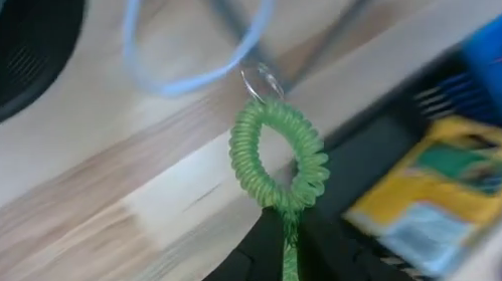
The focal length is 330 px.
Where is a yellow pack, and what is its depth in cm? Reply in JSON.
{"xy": [466, 172], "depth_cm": 22.3}
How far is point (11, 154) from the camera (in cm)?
20.6
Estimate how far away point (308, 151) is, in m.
0.102
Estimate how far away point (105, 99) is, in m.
0.220
